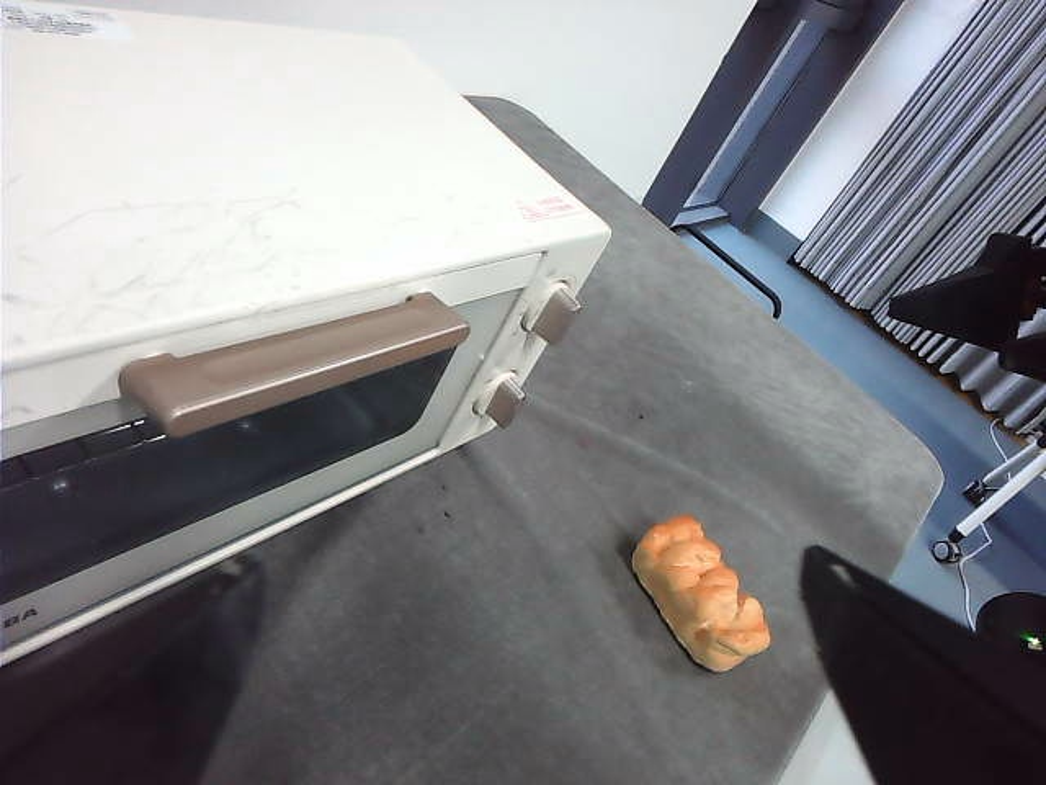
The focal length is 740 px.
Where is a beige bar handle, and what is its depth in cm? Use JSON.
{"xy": [293, 363], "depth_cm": 25.8}
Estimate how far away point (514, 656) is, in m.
0.44
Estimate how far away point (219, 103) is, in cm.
33.8
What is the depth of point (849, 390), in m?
0.92
